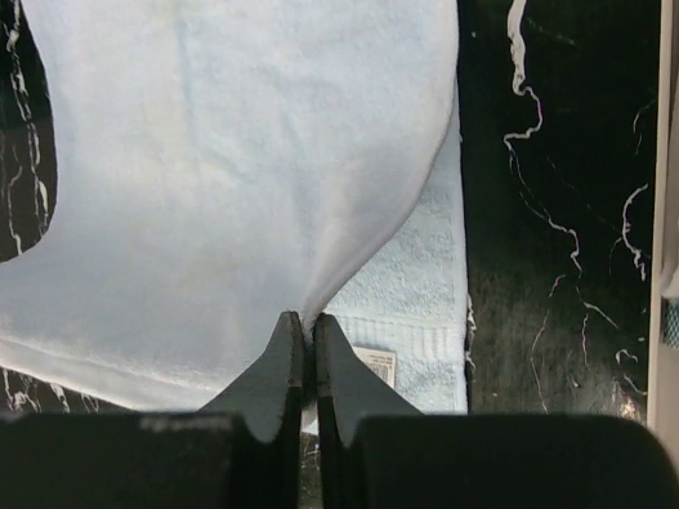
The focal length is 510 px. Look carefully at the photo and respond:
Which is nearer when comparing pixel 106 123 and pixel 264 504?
pixel 264 504

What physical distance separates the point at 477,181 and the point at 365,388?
0.183 meters

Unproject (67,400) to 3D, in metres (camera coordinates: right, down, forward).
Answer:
(-0.263, 0.141, 0.472)

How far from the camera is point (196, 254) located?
0.334 metres

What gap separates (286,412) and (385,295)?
0.208 meters

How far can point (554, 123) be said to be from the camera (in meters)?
0.230

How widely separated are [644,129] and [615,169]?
0.062 ft

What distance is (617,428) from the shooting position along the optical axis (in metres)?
0.034

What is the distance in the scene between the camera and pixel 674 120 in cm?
16.7

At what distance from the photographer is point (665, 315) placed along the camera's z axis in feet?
0.589

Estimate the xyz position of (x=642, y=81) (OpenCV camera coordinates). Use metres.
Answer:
(0.124, -0.071, 0.212)

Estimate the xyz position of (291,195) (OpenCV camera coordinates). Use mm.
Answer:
(-28, -35, 298)

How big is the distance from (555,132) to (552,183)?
23mm

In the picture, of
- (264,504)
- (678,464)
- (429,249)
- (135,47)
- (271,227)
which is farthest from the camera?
(135,47)

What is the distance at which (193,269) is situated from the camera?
1.088 feet

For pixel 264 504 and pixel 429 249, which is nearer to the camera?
pixel 264 504

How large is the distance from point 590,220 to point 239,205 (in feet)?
0.649

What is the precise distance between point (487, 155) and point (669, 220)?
0.093 m

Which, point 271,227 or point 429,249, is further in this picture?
point 271,227

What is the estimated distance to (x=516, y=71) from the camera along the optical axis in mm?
235

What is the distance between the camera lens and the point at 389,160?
0.876 ft

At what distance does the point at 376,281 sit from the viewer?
285 mm

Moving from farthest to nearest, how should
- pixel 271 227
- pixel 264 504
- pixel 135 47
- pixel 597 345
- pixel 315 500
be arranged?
pixel 135 47
pixel 271 227
pixel 597 345
pixel 315 500
pixel 264 504
